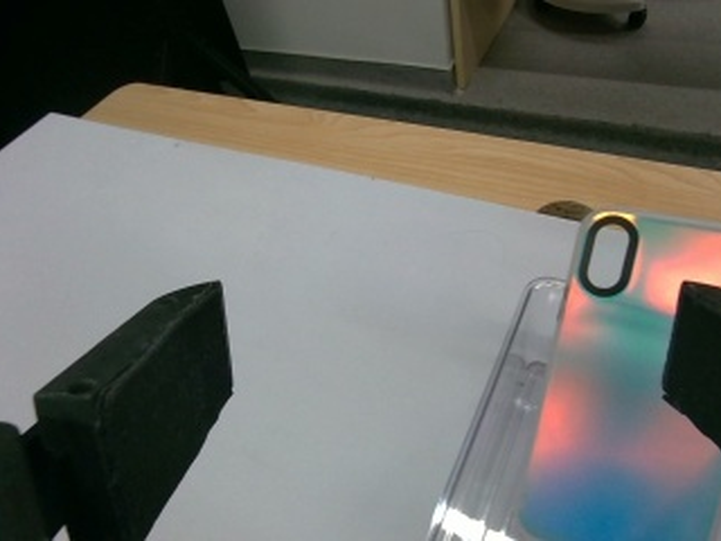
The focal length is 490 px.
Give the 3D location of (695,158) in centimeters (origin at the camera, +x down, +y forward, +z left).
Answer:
(-27.5, 113.0, -82.3)

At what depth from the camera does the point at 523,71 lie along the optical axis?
1487mm

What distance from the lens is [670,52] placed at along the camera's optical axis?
4.568ft

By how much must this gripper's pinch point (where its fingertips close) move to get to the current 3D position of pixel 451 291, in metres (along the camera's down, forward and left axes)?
(0.007, 0.191, -0.039)

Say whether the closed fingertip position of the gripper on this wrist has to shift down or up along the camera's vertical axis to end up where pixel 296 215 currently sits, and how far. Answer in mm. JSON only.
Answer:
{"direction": "up", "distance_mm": 48}

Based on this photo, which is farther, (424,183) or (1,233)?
(1,233)

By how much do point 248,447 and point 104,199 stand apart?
28.3 centimetres

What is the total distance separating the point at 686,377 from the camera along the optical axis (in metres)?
0.08

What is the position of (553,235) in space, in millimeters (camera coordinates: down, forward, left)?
(-23, 311, -126)

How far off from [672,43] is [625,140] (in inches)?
19.15

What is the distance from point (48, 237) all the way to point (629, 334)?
43.8 cm

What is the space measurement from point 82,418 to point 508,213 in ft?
1.01

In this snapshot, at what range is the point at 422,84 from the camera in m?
1.53

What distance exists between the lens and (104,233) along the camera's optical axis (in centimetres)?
41.3

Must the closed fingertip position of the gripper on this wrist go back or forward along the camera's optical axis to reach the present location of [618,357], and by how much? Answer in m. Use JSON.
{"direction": "forward", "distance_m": 0.071}

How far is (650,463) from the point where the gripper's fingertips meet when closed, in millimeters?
127

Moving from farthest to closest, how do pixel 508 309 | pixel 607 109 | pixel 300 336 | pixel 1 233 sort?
pixel 607 109 → pixel 1 233 → pixel 300 336 → pixel 508 309

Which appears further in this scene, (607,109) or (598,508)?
(607,109)

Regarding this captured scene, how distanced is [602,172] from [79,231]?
0.42 metres

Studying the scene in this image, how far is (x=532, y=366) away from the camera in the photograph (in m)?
0.26

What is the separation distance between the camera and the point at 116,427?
2.48 inches

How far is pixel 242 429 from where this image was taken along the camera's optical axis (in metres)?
0.28

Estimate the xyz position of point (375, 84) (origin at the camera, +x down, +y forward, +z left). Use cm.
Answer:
(-60.6, 159.2, -5.0)

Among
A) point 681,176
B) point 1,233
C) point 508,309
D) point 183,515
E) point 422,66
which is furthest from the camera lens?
point 422,66

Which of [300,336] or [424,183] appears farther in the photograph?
[424,183]

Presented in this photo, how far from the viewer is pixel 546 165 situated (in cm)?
38.2

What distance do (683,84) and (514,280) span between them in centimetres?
139.2
